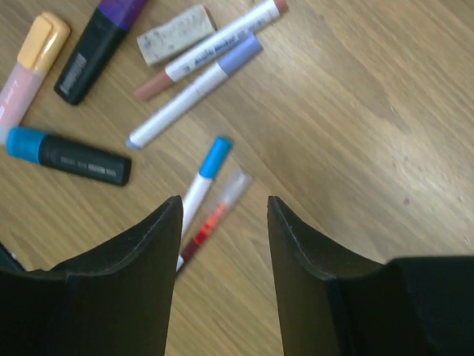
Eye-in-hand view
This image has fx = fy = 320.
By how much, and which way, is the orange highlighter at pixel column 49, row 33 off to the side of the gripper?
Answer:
Left 133 millimeters.
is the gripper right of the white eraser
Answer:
Yes.
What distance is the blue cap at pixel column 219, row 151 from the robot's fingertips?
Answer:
85 millimeters.
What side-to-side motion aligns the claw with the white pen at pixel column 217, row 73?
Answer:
Left 7 millimeters.
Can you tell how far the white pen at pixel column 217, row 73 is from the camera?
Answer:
219 millimeters.
